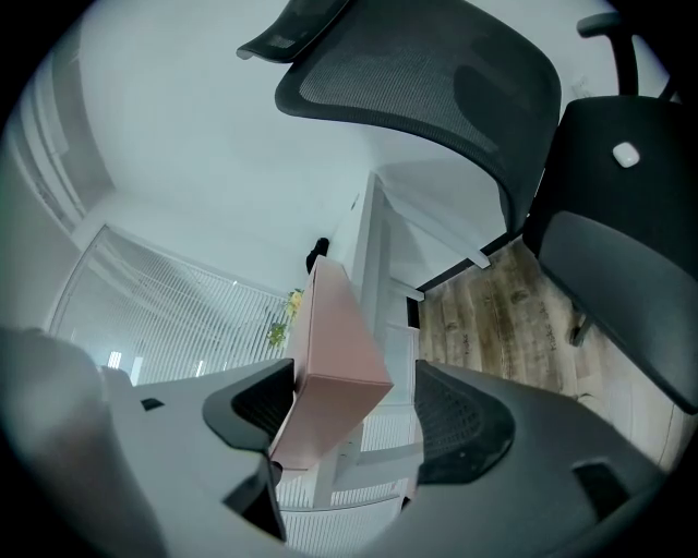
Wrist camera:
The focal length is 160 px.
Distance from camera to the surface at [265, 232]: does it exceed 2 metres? No.
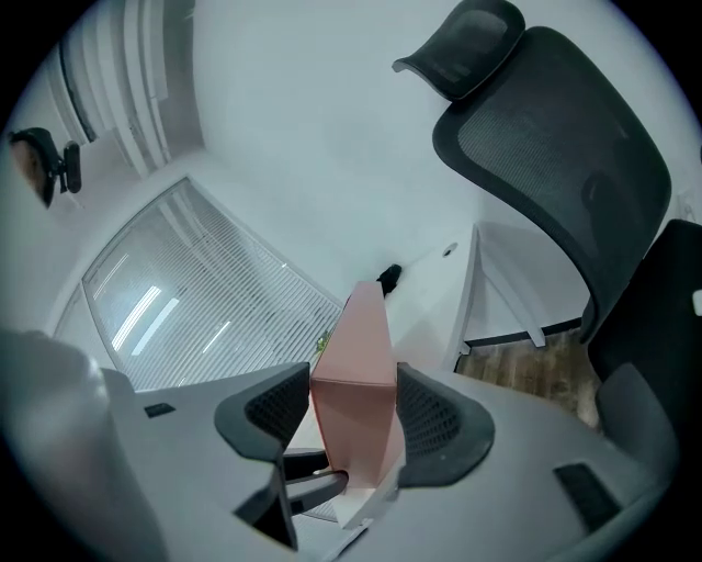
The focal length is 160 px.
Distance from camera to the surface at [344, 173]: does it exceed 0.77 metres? No.
